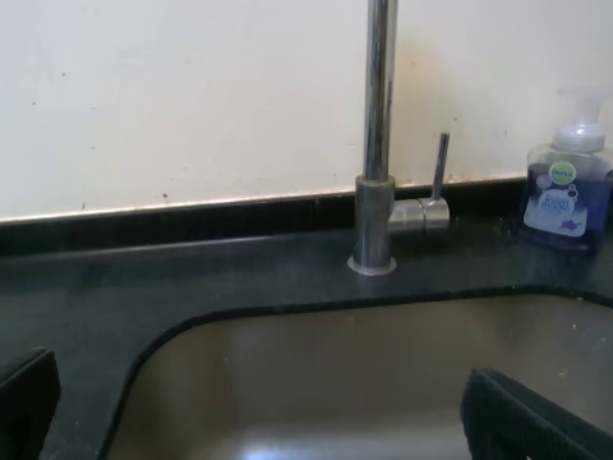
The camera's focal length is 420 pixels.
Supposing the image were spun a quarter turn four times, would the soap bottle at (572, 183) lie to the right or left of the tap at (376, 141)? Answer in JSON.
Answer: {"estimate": "right"}
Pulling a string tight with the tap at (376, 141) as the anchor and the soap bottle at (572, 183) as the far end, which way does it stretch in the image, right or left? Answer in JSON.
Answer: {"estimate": "right"}
